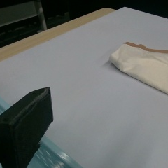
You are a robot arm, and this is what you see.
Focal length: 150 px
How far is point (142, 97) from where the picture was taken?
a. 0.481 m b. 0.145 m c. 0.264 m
c. 0.264 m
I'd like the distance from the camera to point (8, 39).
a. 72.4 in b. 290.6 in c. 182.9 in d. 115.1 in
a. 72.4 in
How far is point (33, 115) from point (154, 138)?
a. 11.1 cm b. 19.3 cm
b. 19.3 cm
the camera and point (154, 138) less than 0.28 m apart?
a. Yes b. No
a. Yes
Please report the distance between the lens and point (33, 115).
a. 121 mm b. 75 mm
b. 75 mm
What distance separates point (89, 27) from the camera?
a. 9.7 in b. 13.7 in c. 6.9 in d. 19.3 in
d. 19.3 in
